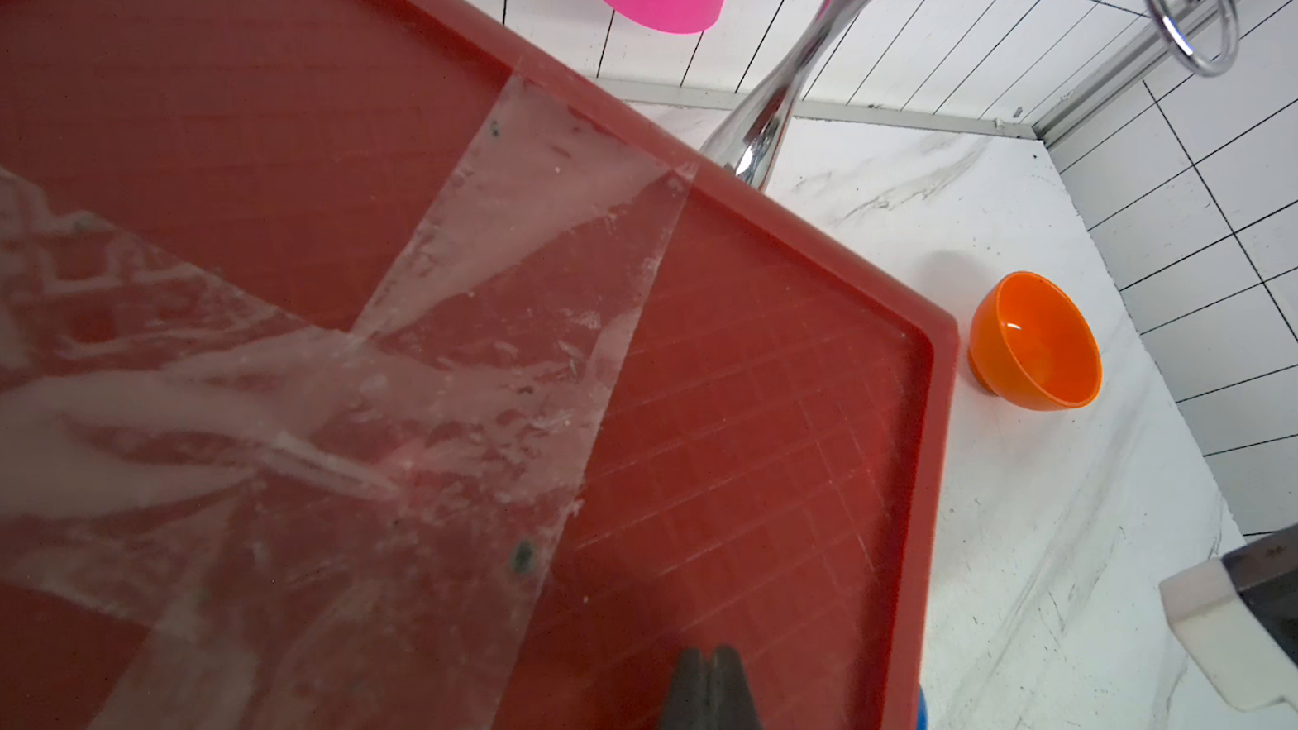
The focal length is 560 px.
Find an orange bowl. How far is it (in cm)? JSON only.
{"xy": [1033, 345], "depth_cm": 47.2}
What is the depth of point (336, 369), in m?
0.10
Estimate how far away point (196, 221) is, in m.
0.10
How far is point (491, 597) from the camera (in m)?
0.10
